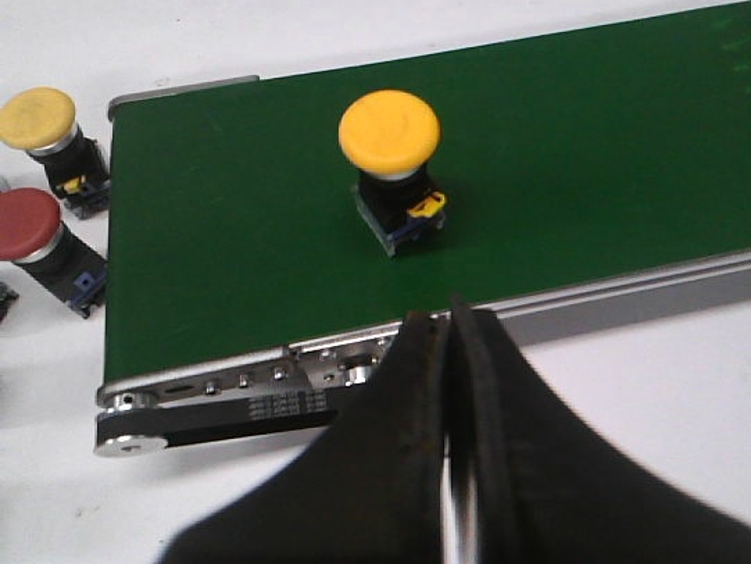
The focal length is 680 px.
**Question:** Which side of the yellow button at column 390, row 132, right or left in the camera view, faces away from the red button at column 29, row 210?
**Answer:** Right.

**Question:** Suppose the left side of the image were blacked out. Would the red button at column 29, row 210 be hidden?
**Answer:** Yes.

